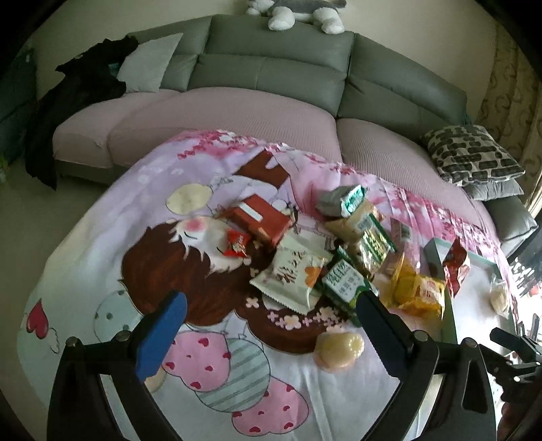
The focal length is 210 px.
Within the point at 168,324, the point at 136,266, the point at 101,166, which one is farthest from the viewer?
the point at 101,166

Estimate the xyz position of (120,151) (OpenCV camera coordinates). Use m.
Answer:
(-0.507, -0.275, 0.529)

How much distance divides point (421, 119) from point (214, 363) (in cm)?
119.3

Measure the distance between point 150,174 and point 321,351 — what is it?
1.123 ft

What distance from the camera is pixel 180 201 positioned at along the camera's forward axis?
10.21 inches

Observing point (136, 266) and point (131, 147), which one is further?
point (131, 147)

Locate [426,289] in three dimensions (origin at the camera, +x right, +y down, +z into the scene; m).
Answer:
(0.181, 0.065, 0.184)

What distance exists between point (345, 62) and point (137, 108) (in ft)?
3.233

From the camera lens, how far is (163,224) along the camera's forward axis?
232 millimetres

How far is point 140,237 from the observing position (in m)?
0.215

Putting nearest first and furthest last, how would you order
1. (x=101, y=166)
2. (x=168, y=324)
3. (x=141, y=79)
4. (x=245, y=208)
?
(x=168, y=324) → (x=245, y=208) → (x=101, y=166) → (x=141, y=79)

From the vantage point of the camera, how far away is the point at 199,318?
0.177 metres

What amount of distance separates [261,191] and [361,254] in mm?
163

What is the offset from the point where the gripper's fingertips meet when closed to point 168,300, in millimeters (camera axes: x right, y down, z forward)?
(-50, -2, -40)

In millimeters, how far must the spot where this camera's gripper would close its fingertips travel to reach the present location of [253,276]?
93

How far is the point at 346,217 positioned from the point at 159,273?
9.44 inches

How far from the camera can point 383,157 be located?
51.1 centimetres

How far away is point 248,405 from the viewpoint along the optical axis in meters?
0.132

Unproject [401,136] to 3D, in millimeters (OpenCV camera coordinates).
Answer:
(609, -446, 747)

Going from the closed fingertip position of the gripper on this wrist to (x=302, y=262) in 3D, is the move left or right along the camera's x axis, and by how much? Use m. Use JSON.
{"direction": "right", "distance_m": 0.035}

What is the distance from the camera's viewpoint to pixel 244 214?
0.788ft

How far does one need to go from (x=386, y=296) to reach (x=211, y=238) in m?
0.222

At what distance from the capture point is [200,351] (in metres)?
0.158

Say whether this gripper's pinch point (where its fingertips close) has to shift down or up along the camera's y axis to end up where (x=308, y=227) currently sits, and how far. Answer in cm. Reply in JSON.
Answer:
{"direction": "up", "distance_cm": 4.2}

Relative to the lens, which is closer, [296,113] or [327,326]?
[327,326]

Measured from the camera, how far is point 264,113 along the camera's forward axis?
0.583m

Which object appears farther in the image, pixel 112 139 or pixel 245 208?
pixel 112 139
